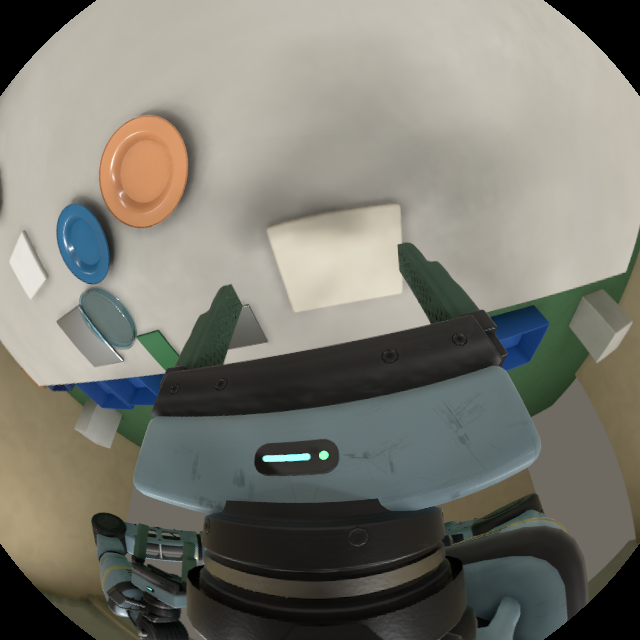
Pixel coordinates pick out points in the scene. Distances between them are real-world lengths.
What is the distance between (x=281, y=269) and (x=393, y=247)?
97 millimetres

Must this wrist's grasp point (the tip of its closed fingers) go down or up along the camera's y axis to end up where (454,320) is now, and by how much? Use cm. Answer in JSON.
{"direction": "down", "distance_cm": 2.9}

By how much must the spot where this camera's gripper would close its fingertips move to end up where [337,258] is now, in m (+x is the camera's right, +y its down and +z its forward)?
(0.018, -0.023, 0.042)

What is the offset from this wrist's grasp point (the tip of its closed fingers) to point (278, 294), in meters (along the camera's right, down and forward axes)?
(-0.037, 0.004, 0.075)

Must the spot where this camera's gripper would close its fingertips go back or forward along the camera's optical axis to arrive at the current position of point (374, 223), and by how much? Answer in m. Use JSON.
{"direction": "forward", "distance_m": 0.022}

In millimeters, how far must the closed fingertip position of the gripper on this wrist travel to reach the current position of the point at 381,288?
88

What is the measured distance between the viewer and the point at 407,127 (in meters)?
0.128

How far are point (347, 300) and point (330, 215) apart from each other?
83 millimetres

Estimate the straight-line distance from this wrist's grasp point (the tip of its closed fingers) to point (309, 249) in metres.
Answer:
0.046

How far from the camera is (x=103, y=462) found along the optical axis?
2.322m

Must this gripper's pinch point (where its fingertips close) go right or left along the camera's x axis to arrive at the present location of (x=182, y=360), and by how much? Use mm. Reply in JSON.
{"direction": "left", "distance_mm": 63}

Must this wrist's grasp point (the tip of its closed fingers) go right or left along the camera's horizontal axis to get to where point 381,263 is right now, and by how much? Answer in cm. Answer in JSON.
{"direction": "right", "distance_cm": 5.7}

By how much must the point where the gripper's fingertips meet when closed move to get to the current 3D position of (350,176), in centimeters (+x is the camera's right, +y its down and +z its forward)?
(2.7, -8.1, 0.6)

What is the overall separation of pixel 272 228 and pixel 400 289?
0.422 feet

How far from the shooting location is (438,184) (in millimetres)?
157

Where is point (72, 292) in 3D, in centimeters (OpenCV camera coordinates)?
(-35.0, -3.9, 19.8)

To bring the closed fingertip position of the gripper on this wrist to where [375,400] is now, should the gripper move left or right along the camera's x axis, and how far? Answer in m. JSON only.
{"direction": "right", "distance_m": 0.016}

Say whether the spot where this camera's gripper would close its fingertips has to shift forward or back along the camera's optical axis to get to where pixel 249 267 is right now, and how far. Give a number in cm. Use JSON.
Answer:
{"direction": "forward", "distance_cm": 5.4}

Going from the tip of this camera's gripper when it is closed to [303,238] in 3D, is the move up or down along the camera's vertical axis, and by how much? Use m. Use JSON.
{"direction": "up", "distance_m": 0.036}

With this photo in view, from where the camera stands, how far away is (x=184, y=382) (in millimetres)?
70
